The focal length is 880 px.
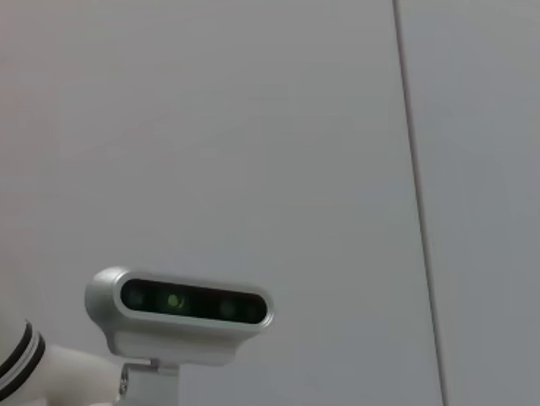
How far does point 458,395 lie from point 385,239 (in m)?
0.17

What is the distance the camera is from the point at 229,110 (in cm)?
85.9

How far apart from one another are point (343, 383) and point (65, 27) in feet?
1.41

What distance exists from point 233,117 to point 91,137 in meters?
0.14

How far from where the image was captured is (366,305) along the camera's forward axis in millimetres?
867

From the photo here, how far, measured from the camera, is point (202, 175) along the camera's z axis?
2.788 feet

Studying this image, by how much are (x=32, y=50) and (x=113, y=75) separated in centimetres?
7.6

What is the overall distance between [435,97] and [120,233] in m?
0.34

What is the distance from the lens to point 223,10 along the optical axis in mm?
865

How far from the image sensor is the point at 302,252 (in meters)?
0.86

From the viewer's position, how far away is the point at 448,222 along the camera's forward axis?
0.89 metres

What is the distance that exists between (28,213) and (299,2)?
0.33m

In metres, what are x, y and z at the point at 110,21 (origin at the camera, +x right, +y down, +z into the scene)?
(-0.150, -0.171, 0.846)

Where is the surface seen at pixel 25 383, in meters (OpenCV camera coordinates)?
(-0.169, 0.125, 0.608)

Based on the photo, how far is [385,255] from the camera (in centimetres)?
87.4

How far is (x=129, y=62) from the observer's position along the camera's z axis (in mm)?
846

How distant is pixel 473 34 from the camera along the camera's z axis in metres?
0.91

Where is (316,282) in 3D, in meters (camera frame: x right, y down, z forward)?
(0.046, 0.077, 0.861)
